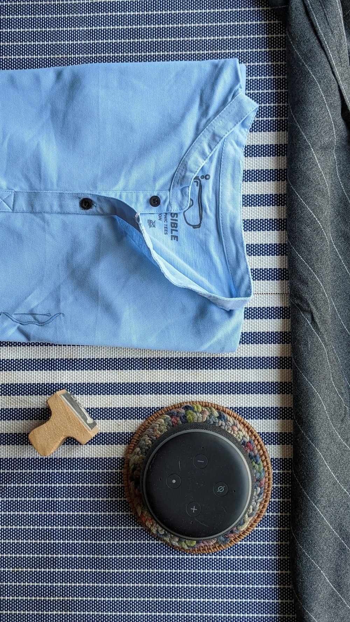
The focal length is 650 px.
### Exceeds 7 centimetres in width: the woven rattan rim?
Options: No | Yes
Yes

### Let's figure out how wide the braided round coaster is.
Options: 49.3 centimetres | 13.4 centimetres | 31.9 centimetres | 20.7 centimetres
13.4 centimetres

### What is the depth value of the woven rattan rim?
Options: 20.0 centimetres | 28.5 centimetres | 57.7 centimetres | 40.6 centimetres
57.7 centimetres

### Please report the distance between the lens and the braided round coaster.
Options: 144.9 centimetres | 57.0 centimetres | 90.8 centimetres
57.0 centimetres

